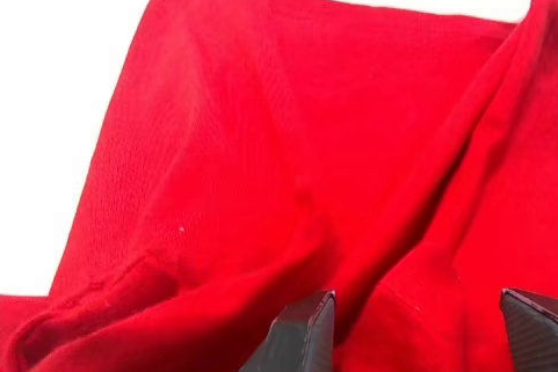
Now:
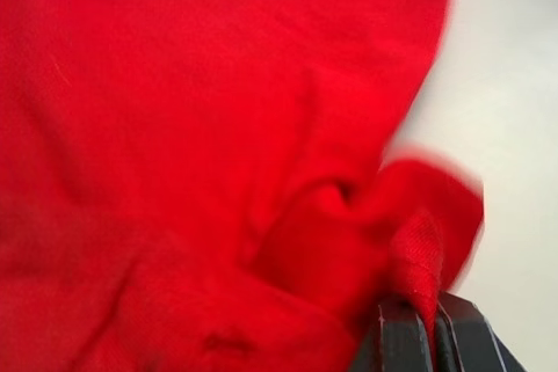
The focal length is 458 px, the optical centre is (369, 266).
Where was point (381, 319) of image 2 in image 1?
on the gripper
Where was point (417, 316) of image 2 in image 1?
on the gripper
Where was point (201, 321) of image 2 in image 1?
moved
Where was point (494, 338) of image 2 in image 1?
on the gripper
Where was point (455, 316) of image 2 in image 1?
on the gripper
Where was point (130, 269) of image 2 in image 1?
moved
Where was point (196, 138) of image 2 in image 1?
out of view
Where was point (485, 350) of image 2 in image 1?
on the gripper
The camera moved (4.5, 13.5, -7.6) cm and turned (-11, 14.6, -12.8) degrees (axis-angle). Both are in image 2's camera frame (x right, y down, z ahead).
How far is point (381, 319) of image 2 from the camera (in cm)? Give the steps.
In image 1: it moves with the camera, so can't triangulate
Depth by eye ≈ 7.2 cm
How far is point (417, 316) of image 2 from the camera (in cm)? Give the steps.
In image 1: it moves with the camera, so can't triangulate
Depth by eye ≈ 7.4 cm
